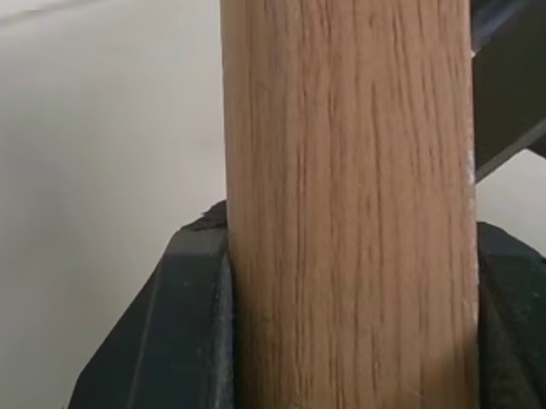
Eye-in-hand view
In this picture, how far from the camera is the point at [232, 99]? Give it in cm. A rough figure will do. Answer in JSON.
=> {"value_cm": 9}
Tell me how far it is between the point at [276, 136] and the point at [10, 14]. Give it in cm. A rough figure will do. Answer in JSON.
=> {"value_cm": 27}
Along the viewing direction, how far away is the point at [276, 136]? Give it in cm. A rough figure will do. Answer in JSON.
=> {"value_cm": 8}
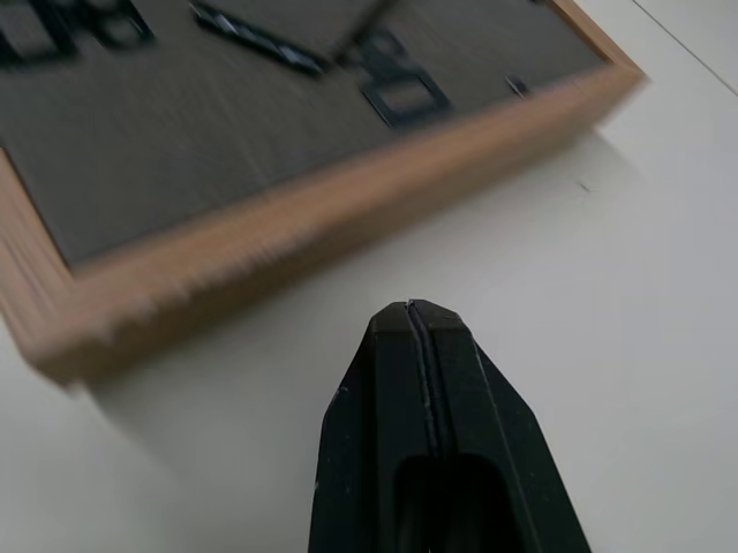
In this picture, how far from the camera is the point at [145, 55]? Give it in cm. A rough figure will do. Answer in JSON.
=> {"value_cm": 10}
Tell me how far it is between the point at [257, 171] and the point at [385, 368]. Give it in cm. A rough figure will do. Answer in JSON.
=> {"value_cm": 5}
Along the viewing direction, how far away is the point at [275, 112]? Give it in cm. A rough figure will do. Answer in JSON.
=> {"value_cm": 11}
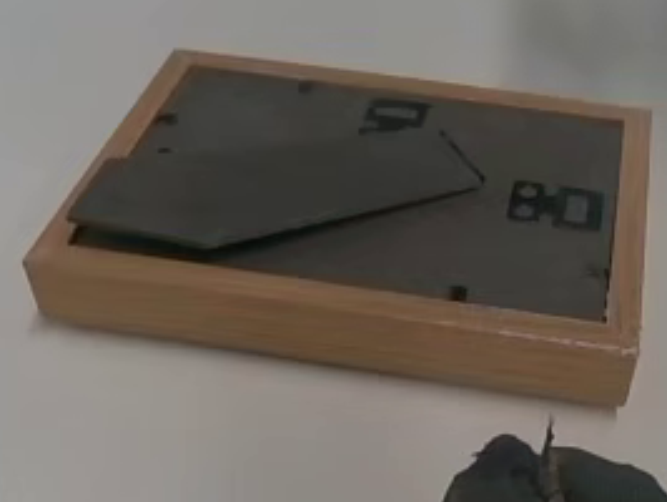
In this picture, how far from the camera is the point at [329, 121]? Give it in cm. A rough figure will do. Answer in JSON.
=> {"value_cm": 33}
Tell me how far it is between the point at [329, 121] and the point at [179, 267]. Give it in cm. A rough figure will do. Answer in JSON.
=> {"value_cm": 8}
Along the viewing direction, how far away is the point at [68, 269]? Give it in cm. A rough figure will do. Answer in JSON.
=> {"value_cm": 28}
